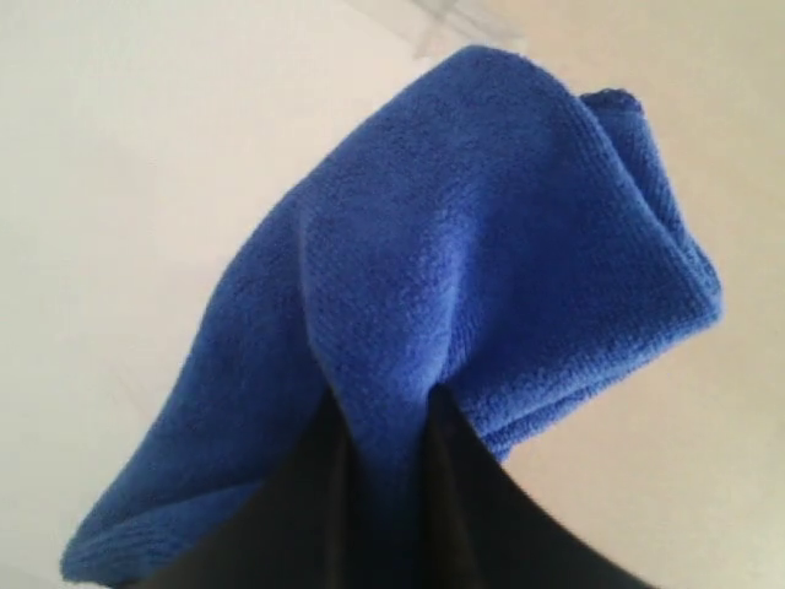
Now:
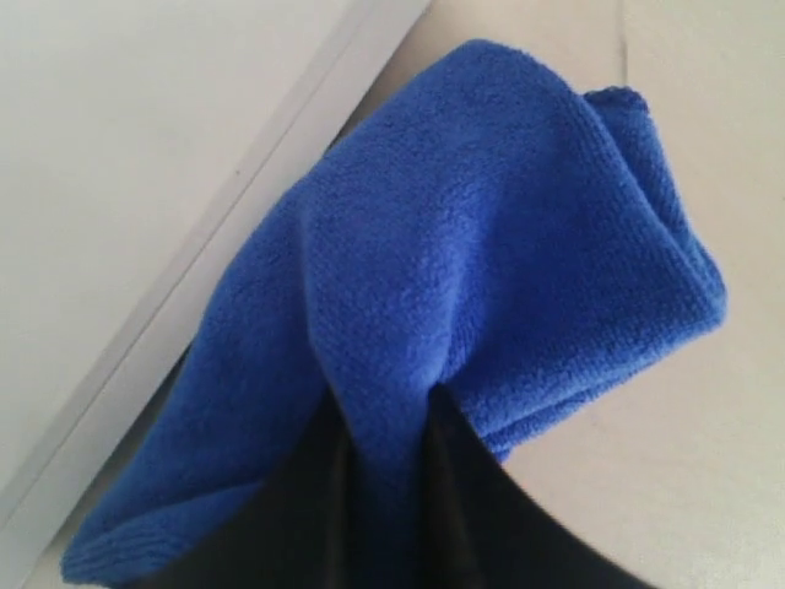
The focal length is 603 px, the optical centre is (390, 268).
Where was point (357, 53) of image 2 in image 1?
hidden
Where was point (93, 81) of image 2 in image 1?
hidden
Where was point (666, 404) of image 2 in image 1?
[608, 409]
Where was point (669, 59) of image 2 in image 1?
hidden
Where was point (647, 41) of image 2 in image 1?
hidden
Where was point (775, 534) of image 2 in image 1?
[691, 482]
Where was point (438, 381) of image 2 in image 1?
moved
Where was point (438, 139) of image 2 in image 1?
moved
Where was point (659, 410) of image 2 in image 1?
[604, 414]
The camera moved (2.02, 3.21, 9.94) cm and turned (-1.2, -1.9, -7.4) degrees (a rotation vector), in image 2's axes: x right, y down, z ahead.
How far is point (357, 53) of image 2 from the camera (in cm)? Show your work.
Same point in image 1: hidden, so can't triangulate
Depth by eye ≈ 14.6 cm
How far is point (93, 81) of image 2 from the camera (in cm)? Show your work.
Same point in image 1: hidden, so can't triangulate
Depth by eye ≈ 13.4 cm
